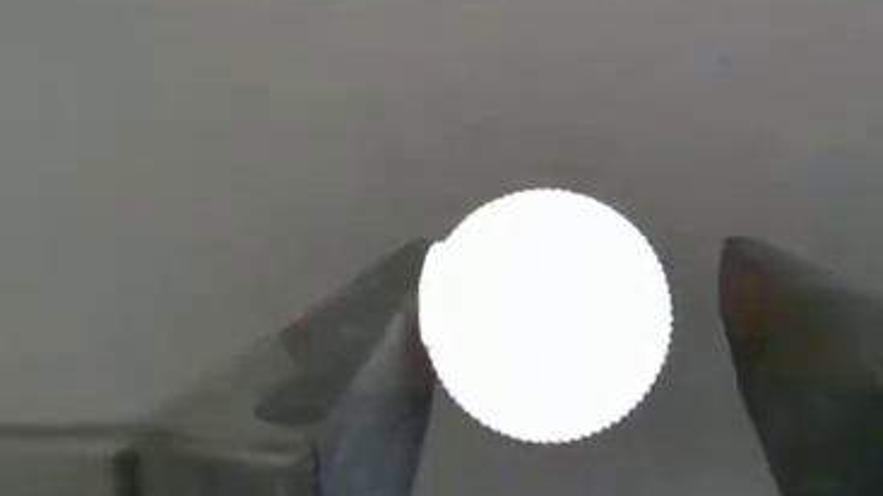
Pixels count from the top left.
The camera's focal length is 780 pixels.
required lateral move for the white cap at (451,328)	left
